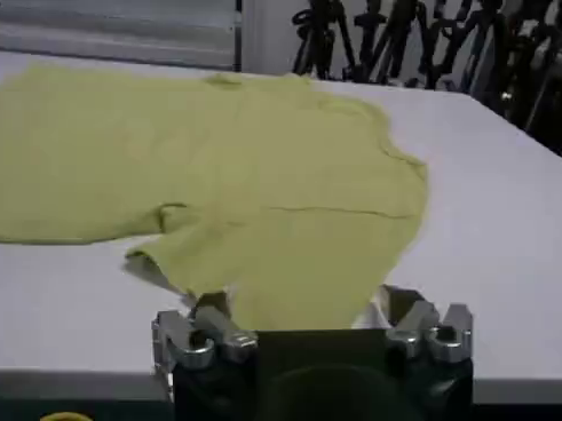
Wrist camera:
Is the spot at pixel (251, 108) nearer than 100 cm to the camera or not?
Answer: Yep.
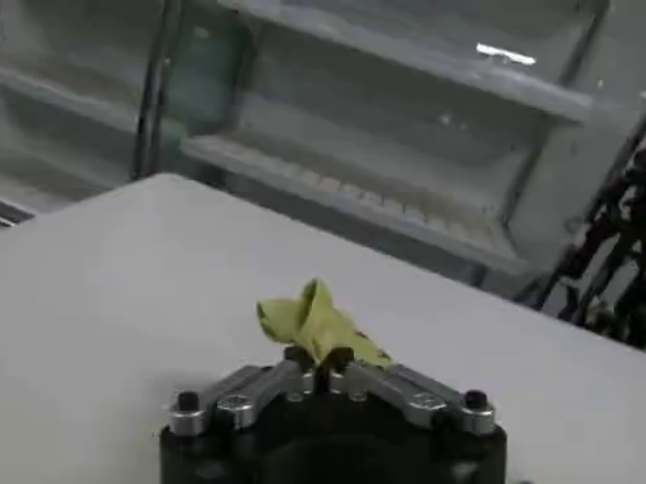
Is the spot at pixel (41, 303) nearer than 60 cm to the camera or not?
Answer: Yep.
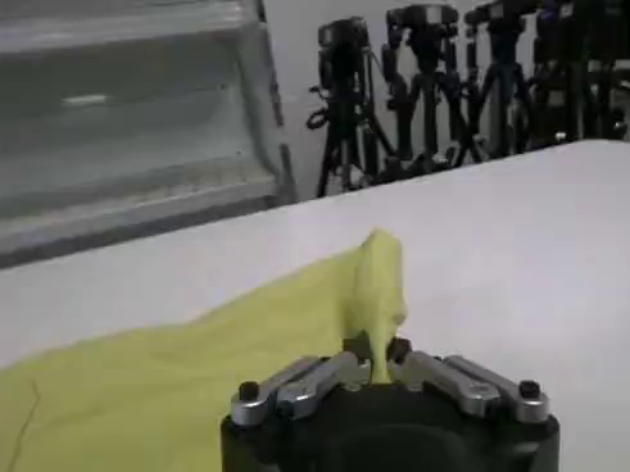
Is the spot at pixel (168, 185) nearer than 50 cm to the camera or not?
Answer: Nope.
